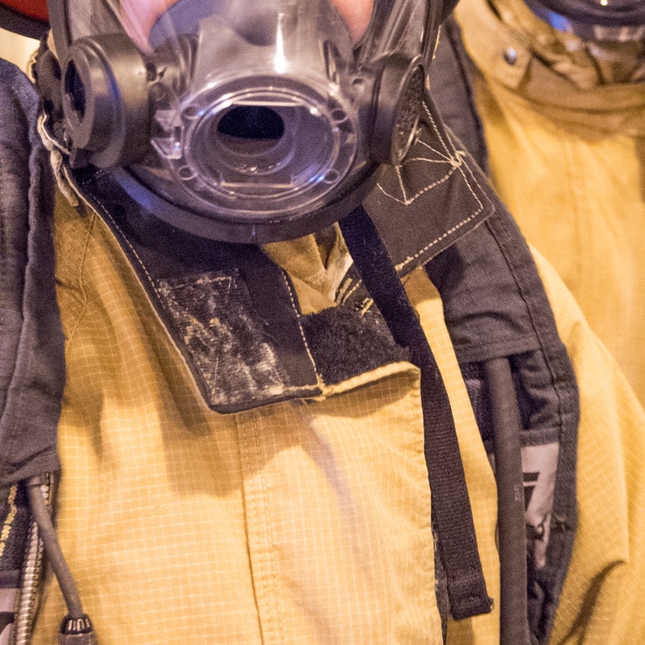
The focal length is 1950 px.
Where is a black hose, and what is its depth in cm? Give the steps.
Position in the image: (52, 546)
Endpoints: (31, 476), (78, 617)
Apparent span = √((78 - 31)² + (617 - 476)²) = 149 px
Actual span ≈ 7.4 cm
Distance = focal length · actual span / apparent span = 1950 · 7.4 / 149 = 96.8 cm
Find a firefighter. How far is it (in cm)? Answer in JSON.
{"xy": [636, 32], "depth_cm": 141.7}
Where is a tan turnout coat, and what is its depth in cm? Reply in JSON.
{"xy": [625, 224], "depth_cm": 143.5}
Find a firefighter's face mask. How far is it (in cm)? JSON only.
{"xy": [245, 15], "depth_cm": 99.8}
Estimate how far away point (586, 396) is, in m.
1.113
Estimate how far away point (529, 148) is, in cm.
143.5
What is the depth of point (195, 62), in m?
0.998
